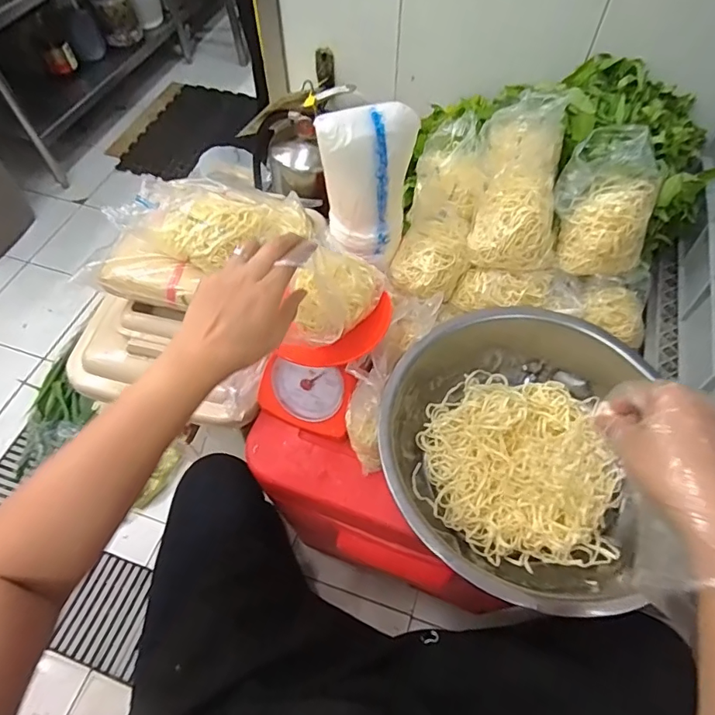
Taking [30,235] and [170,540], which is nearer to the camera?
[170,540]

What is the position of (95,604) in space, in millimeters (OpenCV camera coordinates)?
(-585, 552, 1064)

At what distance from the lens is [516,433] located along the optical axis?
1.995 ft

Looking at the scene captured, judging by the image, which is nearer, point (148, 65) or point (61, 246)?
point (61, 246)

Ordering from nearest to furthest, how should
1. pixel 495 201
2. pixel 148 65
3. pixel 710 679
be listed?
pixel 710 679 → pixel 495 201 → pixel 148 65

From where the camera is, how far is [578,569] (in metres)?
0.55

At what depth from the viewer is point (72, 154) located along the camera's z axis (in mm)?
1931

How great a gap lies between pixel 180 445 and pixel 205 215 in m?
0.75

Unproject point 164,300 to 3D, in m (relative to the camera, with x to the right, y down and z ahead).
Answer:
(-0.269, -0.080, 0.664)

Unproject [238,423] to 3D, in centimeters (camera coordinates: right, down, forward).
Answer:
(-17.1, 9.5, 68.3)

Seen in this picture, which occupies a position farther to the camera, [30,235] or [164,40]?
[164,40]

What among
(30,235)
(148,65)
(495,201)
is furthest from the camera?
(148,65)

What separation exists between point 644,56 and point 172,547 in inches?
38.53

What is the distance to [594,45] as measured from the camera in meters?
0.72

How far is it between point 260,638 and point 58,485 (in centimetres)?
31.3

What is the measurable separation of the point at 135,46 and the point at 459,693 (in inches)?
96.79

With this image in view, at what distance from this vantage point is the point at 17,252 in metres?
1.66

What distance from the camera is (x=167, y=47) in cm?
218.4

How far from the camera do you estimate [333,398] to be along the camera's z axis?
0.65 metres

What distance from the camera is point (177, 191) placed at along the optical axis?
2.066 feet

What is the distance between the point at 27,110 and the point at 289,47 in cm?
147.4

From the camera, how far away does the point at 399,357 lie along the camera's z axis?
1.999 ft

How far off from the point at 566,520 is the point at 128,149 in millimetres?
2118
